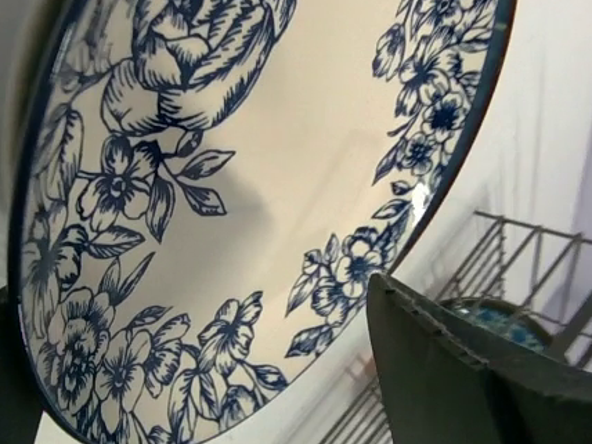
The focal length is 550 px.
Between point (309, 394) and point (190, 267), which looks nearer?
point (190, 267)

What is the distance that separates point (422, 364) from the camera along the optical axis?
0.11m

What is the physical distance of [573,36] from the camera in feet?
1.41

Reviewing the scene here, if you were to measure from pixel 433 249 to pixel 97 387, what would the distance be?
1.083 ft

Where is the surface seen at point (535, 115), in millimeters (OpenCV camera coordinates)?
(190, -85, 452)

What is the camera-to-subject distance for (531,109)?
439mm

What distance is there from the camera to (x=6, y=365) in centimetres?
10.5

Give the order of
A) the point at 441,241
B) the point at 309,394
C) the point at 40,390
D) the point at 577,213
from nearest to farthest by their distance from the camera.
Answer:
the point at 40,390, the point at 309,394, the point at 441,241, the point at 577,213

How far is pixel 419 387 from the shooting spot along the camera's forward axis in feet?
0.35

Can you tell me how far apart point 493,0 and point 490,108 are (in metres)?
0.17

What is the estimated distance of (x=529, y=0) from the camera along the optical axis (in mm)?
343

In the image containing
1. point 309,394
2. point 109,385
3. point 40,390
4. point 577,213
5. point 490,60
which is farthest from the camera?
point 577,213

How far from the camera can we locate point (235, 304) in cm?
20.4

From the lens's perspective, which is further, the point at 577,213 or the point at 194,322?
the point at 577,213

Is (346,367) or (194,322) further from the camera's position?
(346,367)

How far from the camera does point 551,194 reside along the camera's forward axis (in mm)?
605

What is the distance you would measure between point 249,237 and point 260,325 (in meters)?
0.04

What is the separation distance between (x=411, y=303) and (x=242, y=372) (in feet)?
0.36

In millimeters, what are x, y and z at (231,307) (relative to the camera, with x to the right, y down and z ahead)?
(-24, 32, 202)

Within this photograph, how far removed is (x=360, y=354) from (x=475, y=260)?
16.4cm

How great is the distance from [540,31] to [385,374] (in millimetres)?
326

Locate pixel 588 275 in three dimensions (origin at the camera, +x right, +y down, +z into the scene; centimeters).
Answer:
(46.4, 8.6, 91.4)

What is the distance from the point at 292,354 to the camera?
23.0 cm
